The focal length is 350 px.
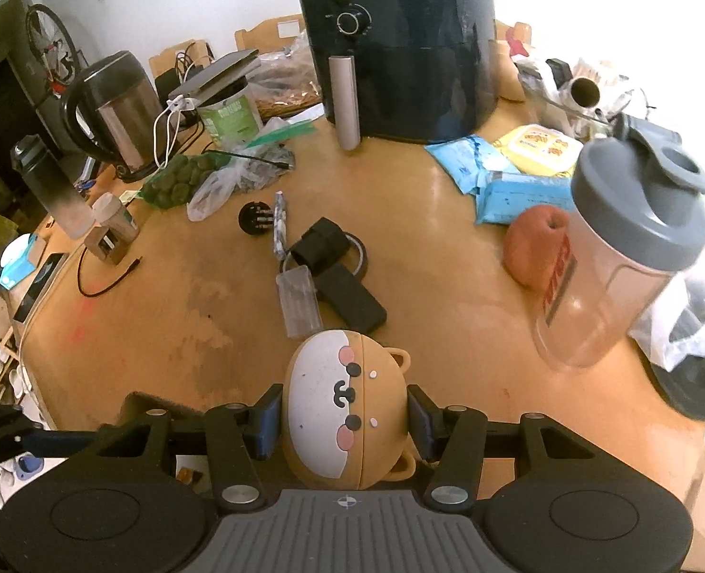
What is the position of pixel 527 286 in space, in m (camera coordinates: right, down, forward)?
(0.160, -0.002, 0.298)

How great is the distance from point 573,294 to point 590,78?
41.3 cm

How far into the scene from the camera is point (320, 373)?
0.122 metres

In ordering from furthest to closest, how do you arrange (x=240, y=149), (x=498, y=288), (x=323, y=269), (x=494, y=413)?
(x=240, y=149) → (x=323, y=269) → (x=498, y=288) → (x=494, y=413)

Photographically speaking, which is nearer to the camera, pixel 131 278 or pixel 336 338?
pixel 336 338

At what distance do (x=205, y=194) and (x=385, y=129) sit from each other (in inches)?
10.76

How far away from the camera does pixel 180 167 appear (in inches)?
19.13

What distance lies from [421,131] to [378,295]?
0.872 ft

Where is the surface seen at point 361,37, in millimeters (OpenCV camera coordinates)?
(12, -308, 362)

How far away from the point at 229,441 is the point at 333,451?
41 mm

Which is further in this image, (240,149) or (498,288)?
(240,149)

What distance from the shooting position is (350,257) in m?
0.364

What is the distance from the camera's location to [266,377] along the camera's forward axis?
301 mm

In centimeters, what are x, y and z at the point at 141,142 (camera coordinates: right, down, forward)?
(-41.3, -29.1, 57.4)

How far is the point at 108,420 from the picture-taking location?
29.6 centimetres

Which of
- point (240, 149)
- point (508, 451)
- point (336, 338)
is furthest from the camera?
point (240, 149)

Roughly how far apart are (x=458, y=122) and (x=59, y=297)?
670 millimetres

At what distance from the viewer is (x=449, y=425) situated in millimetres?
94

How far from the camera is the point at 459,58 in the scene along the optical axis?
1.211 ft

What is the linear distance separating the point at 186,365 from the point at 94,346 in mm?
166

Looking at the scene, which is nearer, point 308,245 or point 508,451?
point 508,451

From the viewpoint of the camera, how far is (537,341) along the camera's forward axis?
26.8cm

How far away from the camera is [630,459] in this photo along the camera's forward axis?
0.195 m
